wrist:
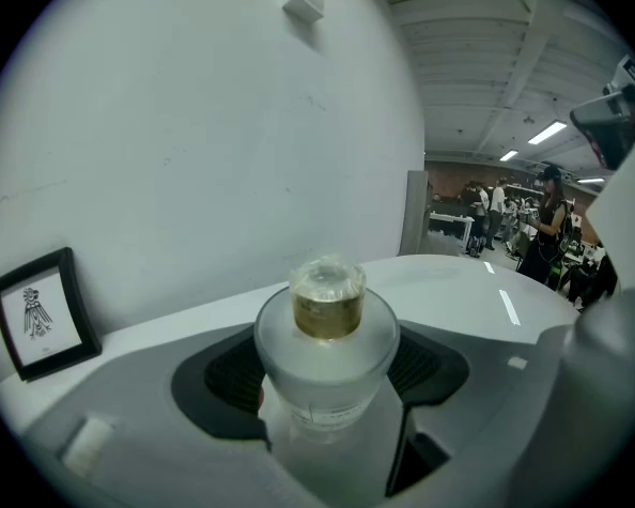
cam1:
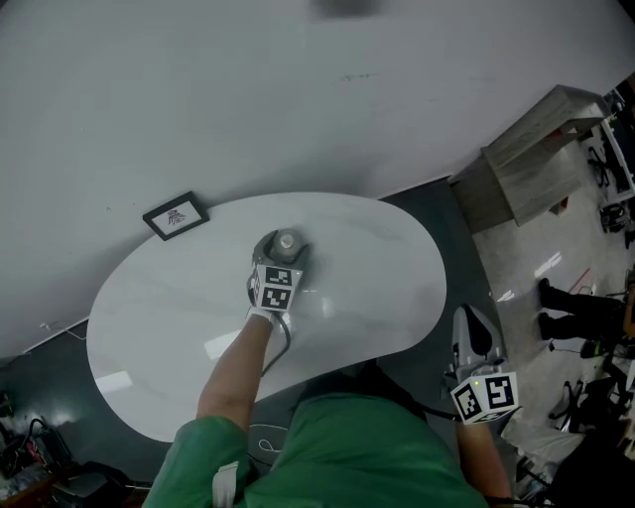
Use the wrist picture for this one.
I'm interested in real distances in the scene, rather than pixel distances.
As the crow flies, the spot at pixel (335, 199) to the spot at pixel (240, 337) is 38.4 centimeters.
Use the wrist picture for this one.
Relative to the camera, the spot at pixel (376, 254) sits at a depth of 76.1 centimeters.
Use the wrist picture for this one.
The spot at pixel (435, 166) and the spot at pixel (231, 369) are 699.5 centimeters apart.
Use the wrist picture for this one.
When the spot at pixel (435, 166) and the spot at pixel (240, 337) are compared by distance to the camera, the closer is the spot at pixel (240, 337).
